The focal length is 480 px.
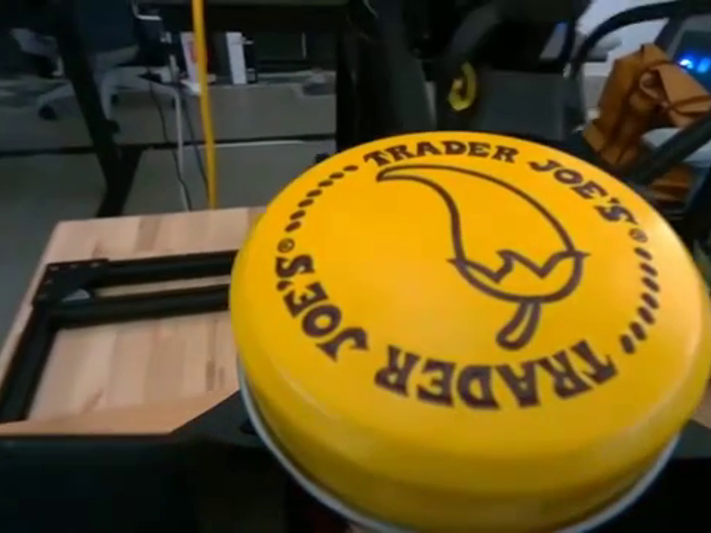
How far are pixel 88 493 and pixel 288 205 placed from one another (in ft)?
0.146

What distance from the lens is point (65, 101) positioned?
311.2 centimetres

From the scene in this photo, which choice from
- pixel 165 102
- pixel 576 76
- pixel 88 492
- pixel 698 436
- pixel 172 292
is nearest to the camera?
pixel 88 492

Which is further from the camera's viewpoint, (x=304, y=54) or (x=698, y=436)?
(x=304, y=54)

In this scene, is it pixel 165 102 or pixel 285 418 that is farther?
pixel 165 102

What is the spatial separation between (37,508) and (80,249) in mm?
628

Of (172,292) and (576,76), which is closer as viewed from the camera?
(576,76)

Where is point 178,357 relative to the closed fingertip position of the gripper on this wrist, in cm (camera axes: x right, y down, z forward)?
(-18.1, 6.5, 34.9)

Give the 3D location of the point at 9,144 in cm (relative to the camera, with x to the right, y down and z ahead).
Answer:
(-194.1, -68.7, 277.2)

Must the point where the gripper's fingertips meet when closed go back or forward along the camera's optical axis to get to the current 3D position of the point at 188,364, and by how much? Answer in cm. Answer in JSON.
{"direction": "forward", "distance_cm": 34.2}

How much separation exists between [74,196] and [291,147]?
3.601 ft

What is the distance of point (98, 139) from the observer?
210.4 cm

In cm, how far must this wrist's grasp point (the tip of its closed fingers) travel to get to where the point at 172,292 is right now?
44.5

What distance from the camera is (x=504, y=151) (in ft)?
0.253

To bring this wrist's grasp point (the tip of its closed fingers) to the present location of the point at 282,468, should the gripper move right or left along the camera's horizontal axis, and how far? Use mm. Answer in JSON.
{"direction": "left", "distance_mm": 23}

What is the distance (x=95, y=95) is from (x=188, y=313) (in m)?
1.821

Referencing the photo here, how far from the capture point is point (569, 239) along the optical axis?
64 mm

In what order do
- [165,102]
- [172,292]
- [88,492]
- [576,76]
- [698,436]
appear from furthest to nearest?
[165,102], [172,292], [576,76], [698,436], [88,492]

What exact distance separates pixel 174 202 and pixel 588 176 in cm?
237.2

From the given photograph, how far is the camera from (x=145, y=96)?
3.109m

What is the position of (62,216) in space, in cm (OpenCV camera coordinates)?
(-134.7, -22.9, 226.4)

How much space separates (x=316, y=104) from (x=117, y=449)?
10.676 ft

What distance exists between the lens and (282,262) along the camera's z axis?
0.063 meters

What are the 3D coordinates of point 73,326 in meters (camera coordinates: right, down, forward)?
(-0.278, 0.059, 0.484)

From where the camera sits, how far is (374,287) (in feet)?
0.195

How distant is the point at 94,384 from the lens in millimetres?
435

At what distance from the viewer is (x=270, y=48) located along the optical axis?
3.170 metres
